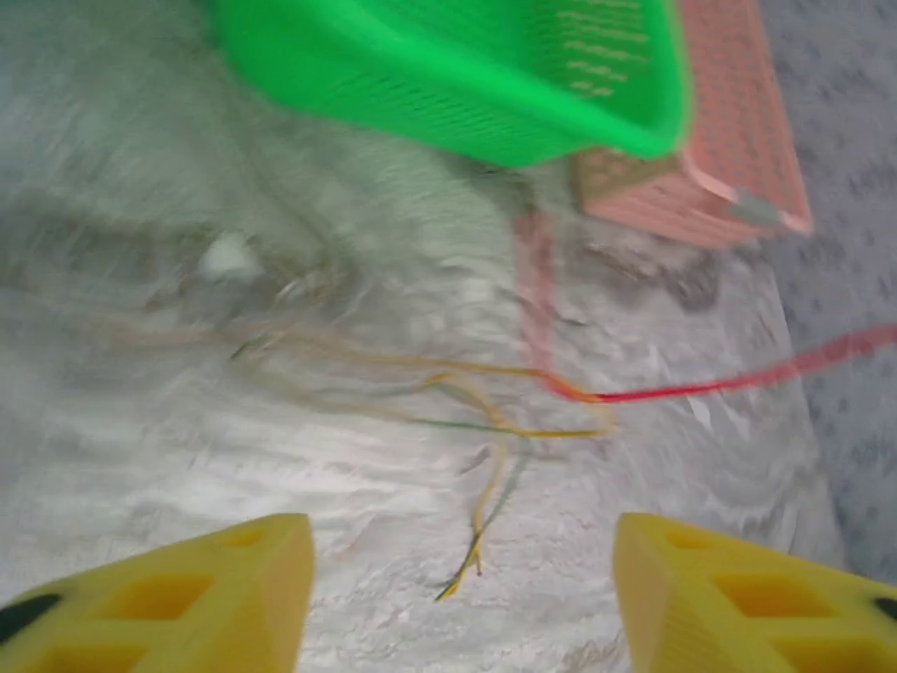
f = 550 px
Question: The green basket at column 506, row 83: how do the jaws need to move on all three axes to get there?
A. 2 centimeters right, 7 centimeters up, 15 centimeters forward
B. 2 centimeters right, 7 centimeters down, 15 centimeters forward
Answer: A

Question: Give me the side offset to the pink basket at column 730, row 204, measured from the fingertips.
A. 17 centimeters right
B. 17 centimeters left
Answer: A

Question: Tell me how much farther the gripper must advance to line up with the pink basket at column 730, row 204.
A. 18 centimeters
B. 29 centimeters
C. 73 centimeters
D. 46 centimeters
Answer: B

